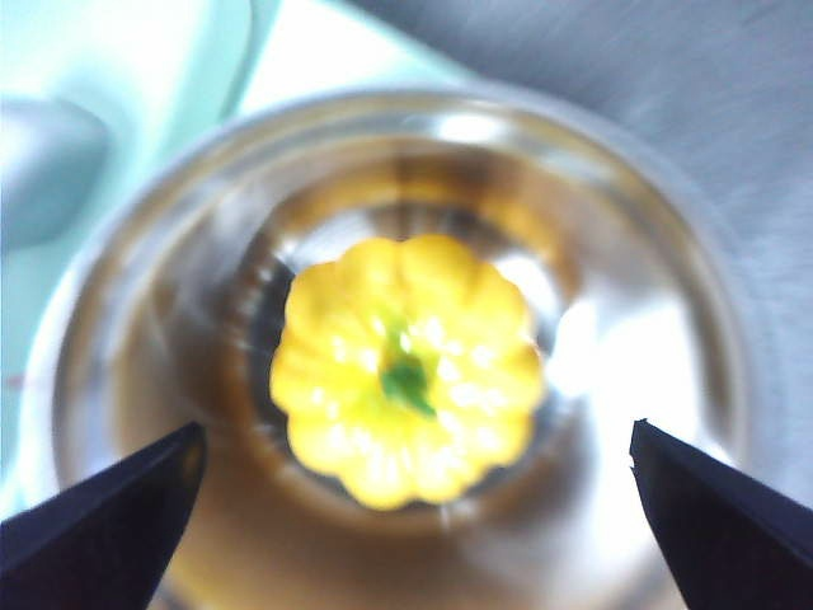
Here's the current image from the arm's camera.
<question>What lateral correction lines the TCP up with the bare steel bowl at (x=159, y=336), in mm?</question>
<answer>left 64 mm</answer>
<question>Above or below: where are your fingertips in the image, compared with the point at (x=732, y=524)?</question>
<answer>above</answer>
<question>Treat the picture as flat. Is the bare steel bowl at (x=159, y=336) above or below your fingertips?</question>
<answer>above</answer>
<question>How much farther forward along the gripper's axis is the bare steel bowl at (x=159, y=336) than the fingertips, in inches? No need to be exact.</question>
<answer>approximately 1 in</answer>
